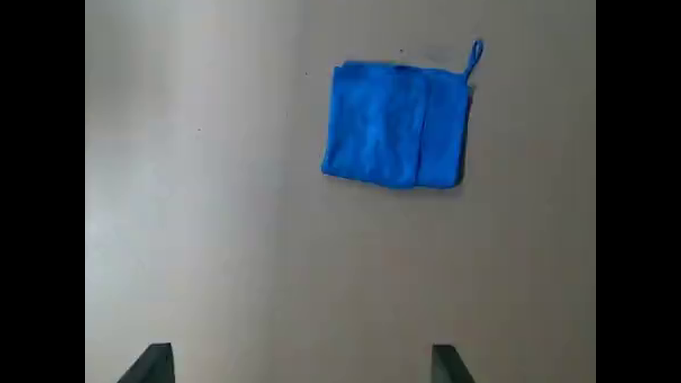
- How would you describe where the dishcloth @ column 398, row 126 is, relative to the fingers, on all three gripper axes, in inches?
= 3.7 to the right, 3.7 up, 16.1 forward
